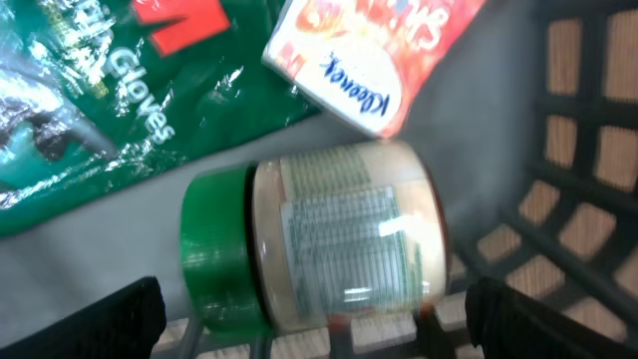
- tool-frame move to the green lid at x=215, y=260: 0.030 metres to the left, 0.008 metres up, 0.006 metres forward
